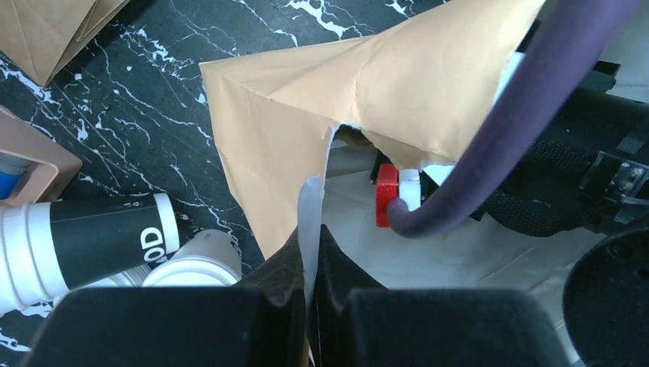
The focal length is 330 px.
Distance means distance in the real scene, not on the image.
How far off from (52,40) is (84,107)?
0.070m

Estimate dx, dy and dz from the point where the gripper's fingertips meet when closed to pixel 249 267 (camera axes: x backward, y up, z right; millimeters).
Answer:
(-245, -79, -81)

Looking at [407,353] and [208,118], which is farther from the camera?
[208,118]

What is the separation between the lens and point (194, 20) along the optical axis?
0.326 meters

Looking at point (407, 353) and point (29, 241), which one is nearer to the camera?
point (407, 353)

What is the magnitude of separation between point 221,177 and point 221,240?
71mm

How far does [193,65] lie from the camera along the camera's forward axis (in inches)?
13.19

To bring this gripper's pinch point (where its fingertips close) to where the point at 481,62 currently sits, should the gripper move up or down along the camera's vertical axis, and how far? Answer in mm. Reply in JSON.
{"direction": "up", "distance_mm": 55}

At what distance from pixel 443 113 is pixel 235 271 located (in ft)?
0.792

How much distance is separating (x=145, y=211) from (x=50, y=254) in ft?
0.248

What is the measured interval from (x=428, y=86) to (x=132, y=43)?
327 mm

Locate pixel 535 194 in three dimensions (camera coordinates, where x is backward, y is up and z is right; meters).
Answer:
(-0.156, -0.004, 0.103)

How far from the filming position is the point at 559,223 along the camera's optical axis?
0.157m

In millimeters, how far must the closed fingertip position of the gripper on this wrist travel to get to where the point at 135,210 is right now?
223

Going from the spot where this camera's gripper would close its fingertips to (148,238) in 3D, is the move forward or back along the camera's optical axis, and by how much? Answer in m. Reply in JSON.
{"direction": "forward", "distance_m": 0.150}

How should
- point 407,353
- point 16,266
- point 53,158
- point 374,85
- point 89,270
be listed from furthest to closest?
point 53,158, point 89,270, point 16,266, point 374,85, point 407,353

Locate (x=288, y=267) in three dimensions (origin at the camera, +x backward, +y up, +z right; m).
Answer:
(-0.090, -0.022, -0.008)

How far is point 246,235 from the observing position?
0.385 meters

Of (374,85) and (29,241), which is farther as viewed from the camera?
(29,241)

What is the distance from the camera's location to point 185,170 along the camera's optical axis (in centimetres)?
35.8

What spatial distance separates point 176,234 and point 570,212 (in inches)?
11.98

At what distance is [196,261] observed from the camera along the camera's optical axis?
26.9 cm

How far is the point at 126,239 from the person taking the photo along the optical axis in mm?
290

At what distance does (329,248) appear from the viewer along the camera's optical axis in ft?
0.348

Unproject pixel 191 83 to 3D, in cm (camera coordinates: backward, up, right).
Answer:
(-33.9, 10.6, -13.1)

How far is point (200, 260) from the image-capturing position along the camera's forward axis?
272mm

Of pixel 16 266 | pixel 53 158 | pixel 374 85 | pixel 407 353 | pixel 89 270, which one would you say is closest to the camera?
pixel 407 353
